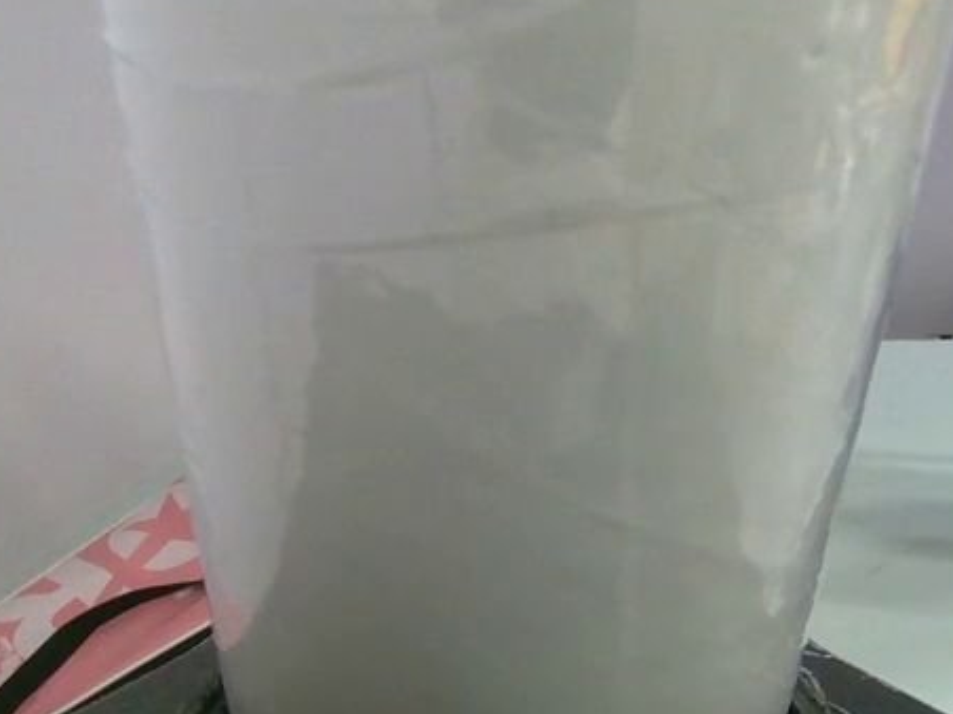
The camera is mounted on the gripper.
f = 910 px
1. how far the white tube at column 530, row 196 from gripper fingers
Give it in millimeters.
102 mm
